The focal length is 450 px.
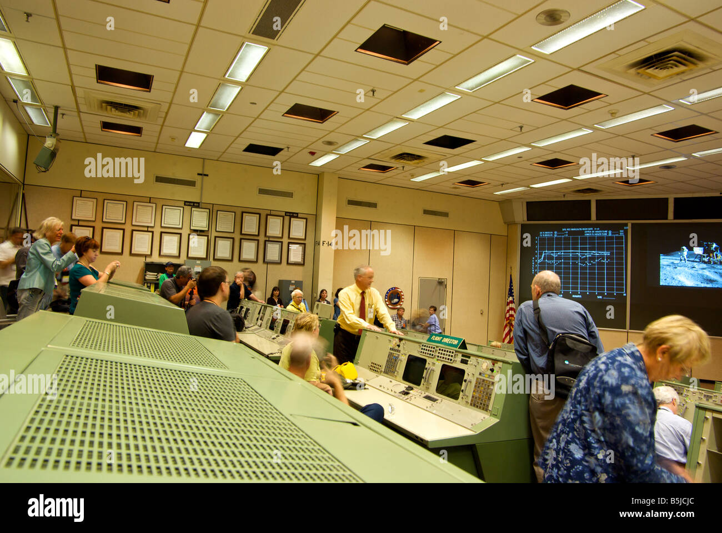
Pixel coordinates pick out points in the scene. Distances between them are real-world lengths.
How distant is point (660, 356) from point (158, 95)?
579 centimetres

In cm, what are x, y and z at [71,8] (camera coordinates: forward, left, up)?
(373, 238, 212)

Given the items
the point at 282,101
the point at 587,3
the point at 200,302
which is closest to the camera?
the point at 200,302

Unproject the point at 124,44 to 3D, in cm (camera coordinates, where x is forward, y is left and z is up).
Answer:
(431, 225, 212)

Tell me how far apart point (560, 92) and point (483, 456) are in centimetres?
432

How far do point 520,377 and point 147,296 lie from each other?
211cm

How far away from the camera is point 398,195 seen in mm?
10000

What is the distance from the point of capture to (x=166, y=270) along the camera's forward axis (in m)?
7.55

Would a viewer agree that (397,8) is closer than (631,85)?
Yes

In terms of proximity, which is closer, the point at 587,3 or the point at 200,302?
the point at 200,302

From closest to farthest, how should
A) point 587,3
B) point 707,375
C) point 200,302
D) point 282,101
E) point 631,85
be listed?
point 200,302 < point 587,3 < point 631,85 < point 282,101 < point 707,375

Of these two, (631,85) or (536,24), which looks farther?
(631,85)

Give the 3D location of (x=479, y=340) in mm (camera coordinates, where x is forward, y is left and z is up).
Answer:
(10984, -2873, -1797)

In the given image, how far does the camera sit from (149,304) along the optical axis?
1.68 metres

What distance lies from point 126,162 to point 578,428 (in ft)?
26.9

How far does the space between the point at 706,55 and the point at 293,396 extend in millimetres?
4999

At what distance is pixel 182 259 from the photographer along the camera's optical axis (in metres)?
8.07

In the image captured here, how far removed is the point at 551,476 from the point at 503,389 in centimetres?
106

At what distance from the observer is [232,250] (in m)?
8.41

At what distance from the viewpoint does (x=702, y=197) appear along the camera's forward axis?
29.6 feet

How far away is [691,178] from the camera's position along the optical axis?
8086 millimetres

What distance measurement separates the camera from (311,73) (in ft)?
15.6

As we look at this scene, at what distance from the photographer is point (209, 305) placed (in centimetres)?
269
